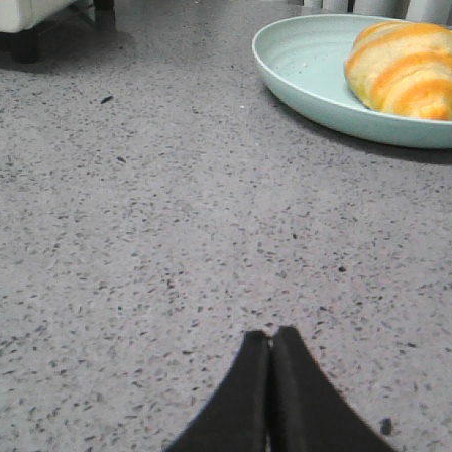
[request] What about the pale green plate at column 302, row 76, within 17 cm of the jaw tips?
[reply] No
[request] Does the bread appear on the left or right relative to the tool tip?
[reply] right
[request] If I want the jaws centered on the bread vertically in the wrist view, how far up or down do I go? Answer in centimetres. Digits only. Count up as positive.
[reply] 5.7
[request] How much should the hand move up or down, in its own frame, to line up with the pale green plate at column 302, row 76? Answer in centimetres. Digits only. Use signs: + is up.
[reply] 5.0
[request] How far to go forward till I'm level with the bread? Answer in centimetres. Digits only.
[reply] 21.0
